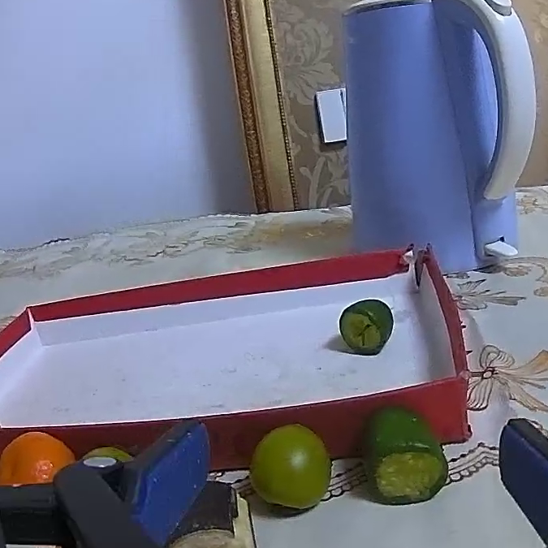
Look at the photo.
If the image were flipped so that left becomes right, which side of the blue kettle would the green round fruit at column 291, row 463 be on, left or right?
=> Right.
If a box is put right beside the green round fruit at column 291, row 463 on its right-hand side in the picture, is it horizontally closer to the blue kettle than the green round fruit at column 291, row 463 is?
=> Yes.
Would a stick that only spans the distance from the camera to the blue kettle be long enough to touch the green round fruit at column 291, row 463 from the camera?
=> Yes.
